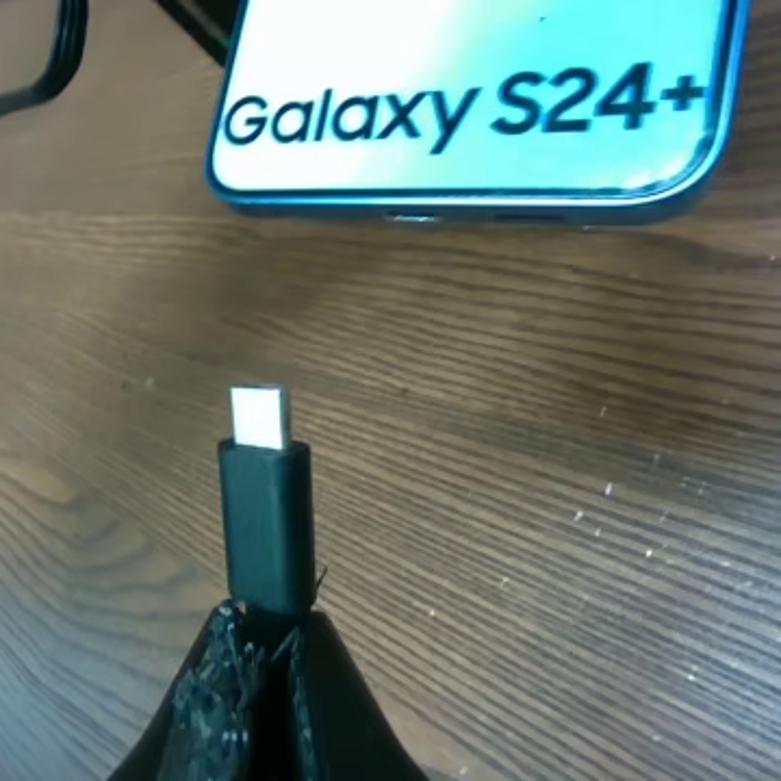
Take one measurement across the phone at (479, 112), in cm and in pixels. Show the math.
Real size ≈ 7.2 cm
Edge pixels: (218, 112), (732, 112)
Apparent size = 732 − 218 = 514 px
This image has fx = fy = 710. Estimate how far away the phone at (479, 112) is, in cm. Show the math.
Depth = focal length × real size ÷ apparent size = 710 × 7.2 ÷ 514 = 9.9 cm
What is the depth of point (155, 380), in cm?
34.4
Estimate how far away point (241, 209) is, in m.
0.113
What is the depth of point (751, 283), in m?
0.184
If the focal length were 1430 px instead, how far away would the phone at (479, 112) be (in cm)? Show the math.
Depth = focal length × real size ÷ apparent size = 1430 × 7.2 ÷ 514 = 20.0 cm
